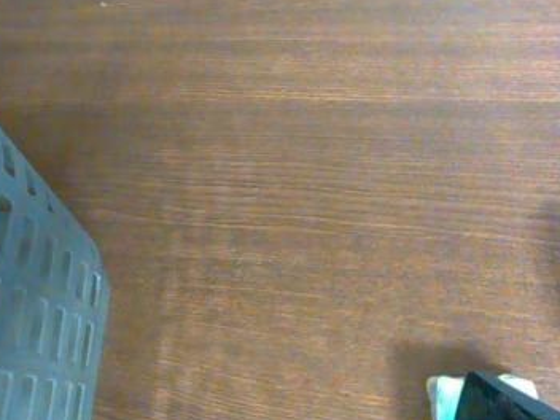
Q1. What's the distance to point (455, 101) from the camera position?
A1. approx. 39.2 cm

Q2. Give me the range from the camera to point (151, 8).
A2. approx. 46.7 cm

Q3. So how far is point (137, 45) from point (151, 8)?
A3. approx. 4.1 cm

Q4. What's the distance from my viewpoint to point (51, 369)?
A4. approx. 25.4 cm

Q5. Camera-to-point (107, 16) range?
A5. approx. 47.2 cm

